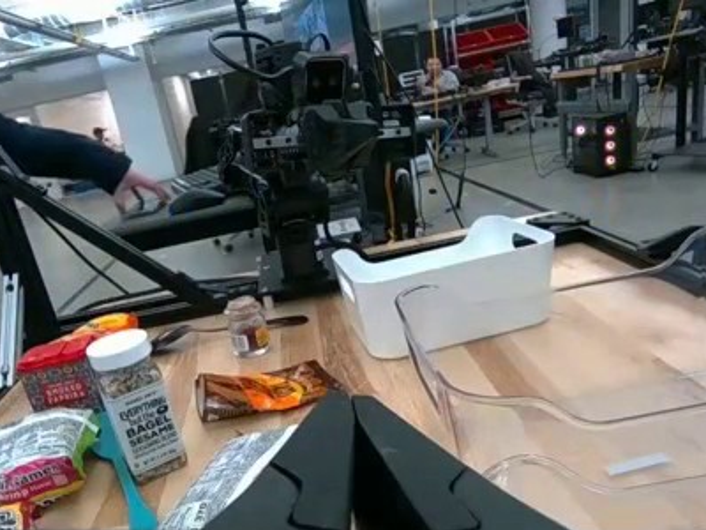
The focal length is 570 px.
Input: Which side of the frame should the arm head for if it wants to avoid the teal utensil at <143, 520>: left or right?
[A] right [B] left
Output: A
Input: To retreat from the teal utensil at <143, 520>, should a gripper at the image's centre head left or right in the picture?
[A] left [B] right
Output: B
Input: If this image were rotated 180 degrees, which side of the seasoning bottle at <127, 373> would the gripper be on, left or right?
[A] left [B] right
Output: A
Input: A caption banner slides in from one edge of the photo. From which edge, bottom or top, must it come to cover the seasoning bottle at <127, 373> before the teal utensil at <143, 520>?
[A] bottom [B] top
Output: B
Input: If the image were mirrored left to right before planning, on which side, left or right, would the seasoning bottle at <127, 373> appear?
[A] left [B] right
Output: B
